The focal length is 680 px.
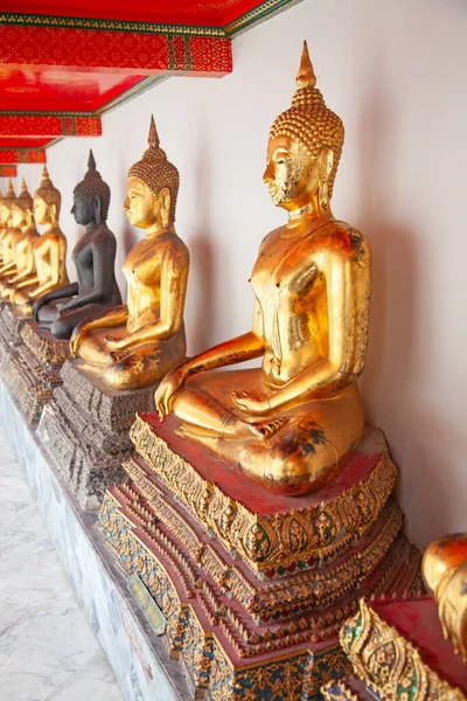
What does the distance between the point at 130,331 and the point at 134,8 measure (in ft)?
4.76

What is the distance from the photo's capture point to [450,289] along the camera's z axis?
204cm

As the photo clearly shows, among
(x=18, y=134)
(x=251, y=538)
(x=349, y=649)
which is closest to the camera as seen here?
(x=349, y=649)

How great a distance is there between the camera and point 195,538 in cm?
205

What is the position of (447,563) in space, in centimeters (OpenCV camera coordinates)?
(36, 36, 115)

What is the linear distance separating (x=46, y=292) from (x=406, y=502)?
3.49 metres

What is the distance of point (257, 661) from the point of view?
64.4 inches

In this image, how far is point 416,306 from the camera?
220 centimetres

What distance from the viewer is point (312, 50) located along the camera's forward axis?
8.37 ft

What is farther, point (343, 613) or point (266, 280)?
point (266, 280)

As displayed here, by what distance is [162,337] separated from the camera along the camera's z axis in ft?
10.3

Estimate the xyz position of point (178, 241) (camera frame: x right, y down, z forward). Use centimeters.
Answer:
(-26, -51, 321)

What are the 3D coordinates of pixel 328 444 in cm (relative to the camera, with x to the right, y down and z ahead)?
(27, 26, 192)

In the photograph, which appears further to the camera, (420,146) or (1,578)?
(1,578)

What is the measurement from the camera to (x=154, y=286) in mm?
3307

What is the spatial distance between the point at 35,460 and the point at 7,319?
2.13 metres

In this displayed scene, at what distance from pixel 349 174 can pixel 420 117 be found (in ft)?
1.39

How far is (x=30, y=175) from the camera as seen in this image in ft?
27.5

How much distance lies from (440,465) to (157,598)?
981 mm

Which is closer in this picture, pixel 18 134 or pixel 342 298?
pixel 342 298

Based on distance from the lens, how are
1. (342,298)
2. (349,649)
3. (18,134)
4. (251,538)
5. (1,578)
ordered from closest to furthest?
(349,649) < (251,538) < (342,298) < (1,578) < (18,134)

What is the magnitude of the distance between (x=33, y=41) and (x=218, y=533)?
78.4 inches

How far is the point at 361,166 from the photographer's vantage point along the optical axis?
2.39 metres
